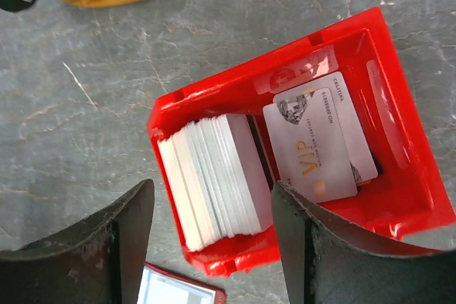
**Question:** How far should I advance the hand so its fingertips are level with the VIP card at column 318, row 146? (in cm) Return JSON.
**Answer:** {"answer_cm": 7.0}

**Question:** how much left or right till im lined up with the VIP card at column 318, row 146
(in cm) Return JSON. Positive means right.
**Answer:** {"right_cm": 8.3}

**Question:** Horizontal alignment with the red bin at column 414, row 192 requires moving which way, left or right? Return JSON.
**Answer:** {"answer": "right"}

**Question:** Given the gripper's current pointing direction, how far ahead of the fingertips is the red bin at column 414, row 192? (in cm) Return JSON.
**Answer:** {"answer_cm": 0.7}

